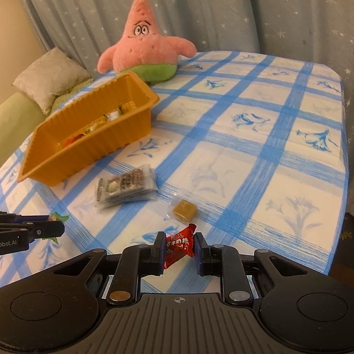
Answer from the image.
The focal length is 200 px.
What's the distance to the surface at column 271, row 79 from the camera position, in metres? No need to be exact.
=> 0.38
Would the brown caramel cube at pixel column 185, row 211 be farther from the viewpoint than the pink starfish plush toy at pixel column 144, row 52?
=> no
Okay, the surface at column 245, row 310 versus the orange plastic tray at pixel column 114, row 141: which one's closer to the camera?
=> surface at column 245, row 310
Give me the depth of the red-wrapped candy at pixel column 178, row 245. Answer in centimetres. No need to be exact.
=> 13
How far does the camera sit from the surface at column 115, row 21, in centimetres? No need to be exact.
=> 74
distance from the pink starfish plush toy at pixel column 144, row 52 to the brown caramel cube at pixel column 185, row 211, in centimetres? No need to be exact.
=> 38
